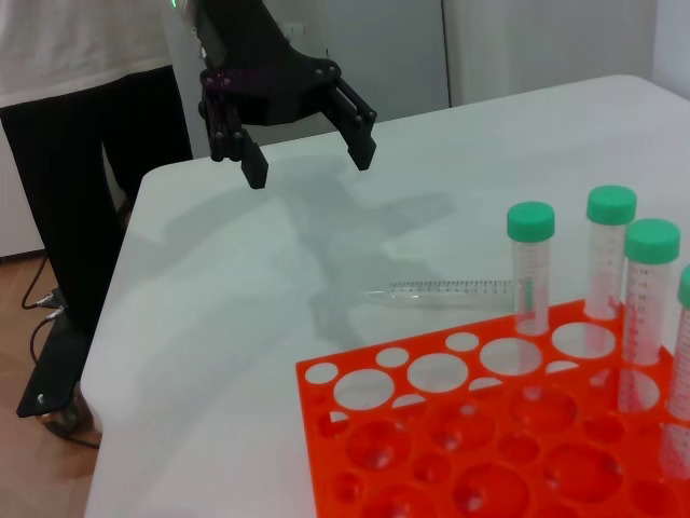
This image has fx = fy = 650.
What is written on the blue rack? The rack is red, not blue, and no writing can be seen on it.
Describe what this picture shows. A black robot gripper hangs over a white table that holds a clear graduated tube with a pointed end and a red rack with green-capped clear tubes, while a person in dark trousers and a light top stands to the left.
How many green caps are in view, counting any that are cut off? Four green caps
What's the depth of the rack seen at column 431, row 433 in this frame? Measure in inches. Approx. 11.3 inches.
